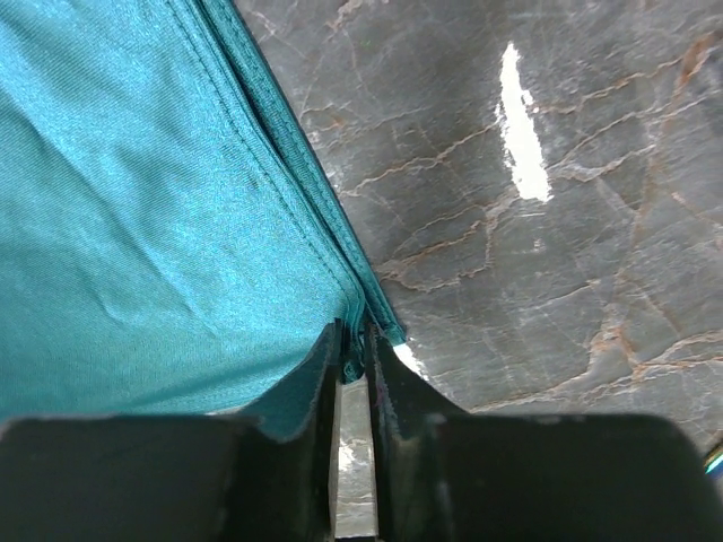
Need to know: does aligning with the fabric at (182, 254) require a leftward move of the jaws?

Yes.

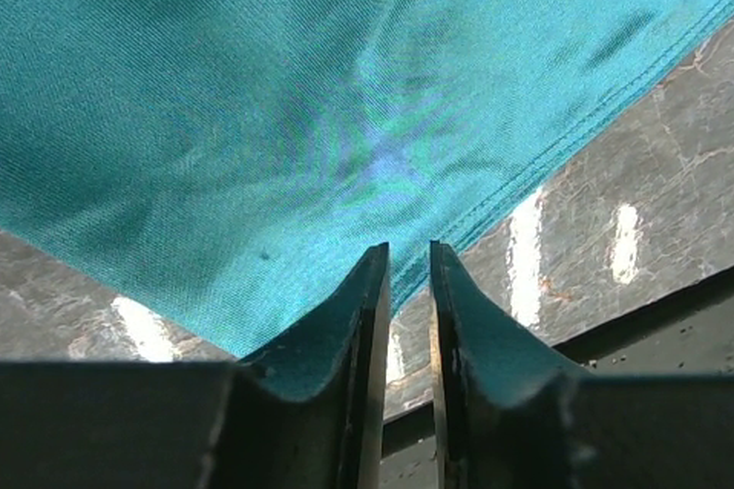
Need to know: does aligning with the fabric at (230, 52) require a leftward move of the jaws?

Yes.

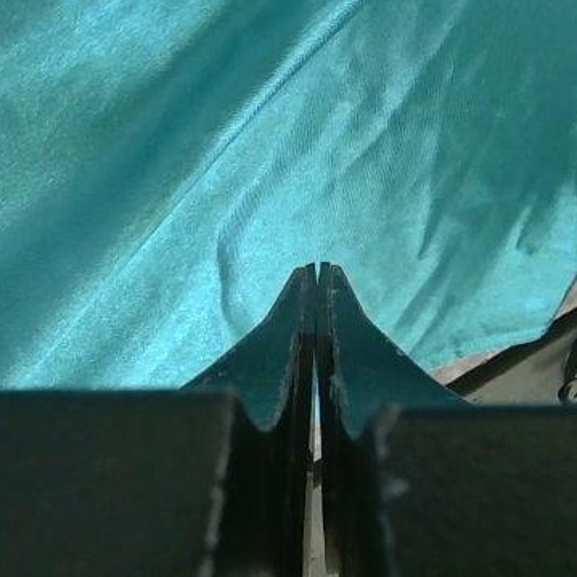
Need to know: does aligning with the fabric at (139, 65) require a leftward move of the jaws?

Yes.

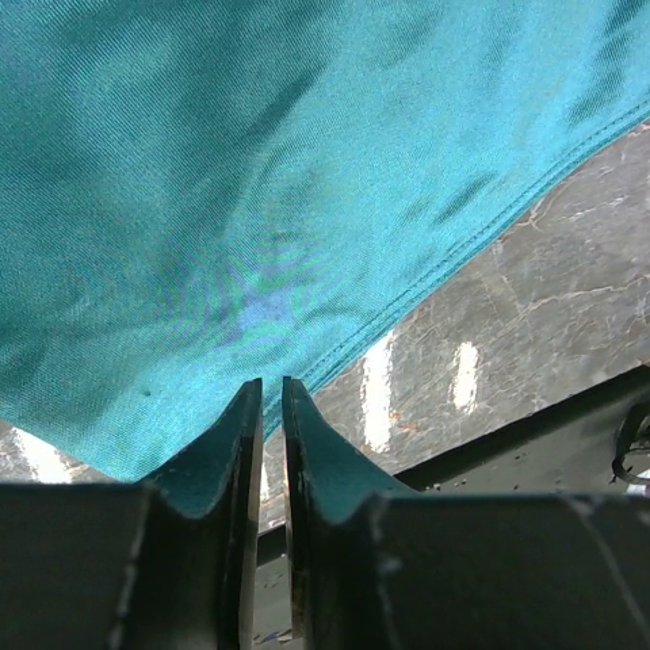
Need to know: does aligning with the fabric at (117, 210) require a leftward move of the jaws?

Yes.

